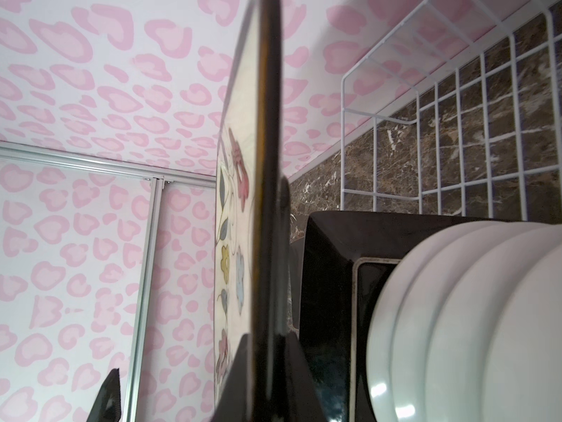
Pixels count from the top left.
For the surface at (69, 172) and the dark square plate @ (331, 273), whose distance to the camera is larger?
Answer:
The surface at (69, 172) sits farther back.
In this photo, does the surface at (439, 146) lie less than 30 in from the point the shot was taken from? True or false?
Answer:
true
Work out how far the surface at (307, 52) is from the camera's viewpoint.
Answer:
It's about 348 mm away.
